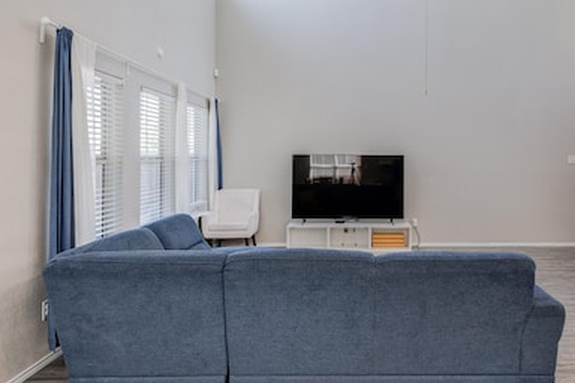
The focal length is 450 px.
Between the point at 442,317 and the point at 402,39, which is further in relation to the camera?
the point at 402,39

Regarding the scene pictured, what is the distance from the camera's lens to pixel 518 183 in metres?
6.26

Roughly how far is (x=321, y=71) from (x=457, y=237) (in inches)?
127

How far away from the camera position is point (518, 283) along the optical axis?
2.19 metres

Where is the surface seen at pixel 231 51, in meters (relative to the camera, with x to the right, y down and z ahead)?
(-0.80, -2.10, 6.71)

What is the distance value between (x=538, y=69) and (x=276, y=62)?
396 cm

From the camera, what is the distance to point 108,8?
150 inches

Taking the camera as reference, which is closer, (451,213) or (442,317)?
(442,317)

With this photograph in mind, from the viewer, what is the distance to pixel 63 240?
318 centimetres

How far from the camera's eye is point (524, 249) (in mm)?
6211

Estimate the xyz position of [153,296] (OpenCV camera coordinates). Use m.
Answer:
(-0.66, 0.53, 2.47)

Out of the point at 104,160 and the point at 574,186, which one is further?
the point at 574,186

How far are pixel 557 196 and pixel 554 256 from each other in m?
1.02

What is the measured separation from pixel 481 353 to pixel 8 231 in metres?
2.76

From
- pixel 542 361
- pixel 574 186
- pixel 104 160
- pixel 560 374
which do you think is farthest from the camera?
pixel 574 186

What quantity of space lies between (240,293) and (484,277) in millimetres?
1260

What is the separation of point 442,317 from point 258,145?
189 inches

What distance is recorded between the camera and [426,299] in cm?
228

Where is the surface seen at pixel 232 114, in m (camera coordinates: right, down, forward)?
(-0.77, -1.16, 6.77)

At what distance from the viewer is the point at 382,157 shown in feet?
20.3

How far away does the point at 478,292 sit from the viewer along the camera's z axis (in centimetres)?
223

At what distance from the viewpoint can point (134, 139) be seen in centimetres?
437

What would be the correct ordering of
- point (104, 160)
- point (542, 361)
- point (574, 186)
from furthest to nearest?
1. point (574, 186)
2. point (104, 160)
3. point (542, 361)
